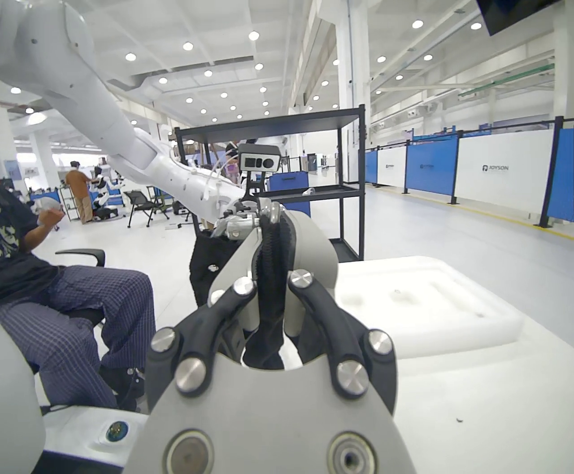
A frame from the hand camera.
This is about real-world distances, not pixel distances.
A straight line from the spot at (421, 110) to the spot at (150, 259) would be 634 cm long.
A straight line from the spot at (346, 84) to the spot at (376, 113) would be 277 cm long.
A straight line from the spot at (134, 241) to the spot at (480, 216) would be 452 cm long.
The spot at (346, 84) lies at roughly 315 cm from the camera.
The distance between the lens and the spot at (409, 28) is 368 cm.
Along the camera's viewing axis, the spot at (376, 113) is 534 cm out.
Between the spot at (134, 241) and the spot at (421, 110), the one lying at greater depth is the spot at (421, 110).
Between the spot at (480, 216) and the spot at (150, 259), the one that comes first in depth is the spot at (150, 259).
